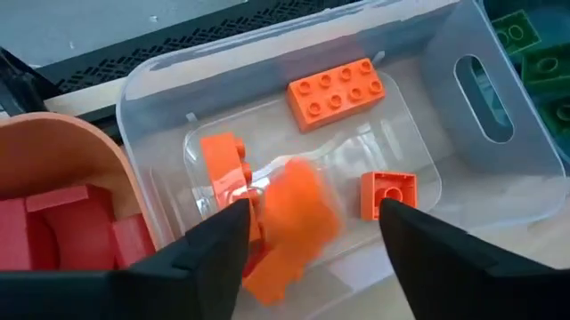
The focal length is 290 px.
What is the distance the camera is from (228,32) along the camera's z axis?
0.520 metres

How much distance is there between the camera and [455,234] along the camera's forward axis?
7.4cm

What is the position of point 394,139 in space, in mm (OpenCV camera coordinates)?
(85, -19, 228)

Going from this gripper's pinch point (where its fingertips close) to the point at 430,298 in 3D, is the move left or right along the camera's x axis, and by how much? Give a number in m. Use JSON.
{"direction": "right", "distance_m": 0.027}

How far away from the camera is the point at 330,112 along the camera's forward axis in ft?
0.650

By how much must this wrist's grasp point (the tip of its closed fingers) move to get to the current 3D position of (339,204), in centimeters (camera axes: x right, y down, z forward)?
(2.8, 1.2, 10.2)

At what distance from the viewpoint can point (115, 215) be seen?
0.605 feet

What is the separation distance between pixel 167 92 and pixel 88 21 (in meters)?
1.227

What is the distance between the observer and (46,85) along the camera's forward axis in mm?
192

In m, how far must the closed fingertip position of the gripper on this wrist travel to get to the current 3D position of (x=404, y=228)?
0.034

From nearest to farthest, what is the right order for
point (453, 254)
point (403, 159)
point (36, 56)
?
point (453, 254) < point (403, 159) < point (36, 56)

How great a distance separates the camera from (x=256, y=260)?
16.4cm

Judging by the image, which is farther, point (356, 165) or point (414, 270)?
point (356, 165)

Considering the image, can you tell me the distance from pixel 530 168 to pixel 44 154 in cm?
26.2

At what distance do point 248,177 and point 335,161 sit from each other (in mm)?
72

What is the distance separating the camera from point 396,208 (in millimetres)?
94

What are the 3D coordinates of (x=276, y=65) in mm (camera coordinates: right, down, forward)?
(-8, -69, 203)

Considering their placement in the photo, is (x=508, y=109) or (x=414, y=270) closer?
(x=414, y=270)

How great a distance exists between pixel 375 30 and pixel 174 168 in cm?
17.3

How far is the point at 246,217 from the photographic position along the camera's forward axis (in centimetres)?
9.7

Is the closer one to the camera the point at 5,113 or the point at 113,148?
the point at 113,148

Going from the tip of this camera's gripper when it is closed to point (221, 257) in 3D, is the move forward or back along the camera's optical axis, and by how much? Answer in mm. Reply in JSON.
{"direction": "back", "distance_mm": 36}

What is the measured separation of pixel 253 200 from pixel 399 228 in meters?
0.094

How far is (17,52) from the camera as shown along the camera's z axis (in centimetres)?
101.3

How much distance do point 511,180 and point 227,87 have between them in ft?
0.625

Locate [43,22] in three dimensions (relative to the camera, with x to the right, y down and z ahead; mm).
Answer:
(-895, -515, 1046)

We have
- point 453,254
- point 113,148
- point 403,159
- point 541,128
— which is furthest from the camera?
point 403,159
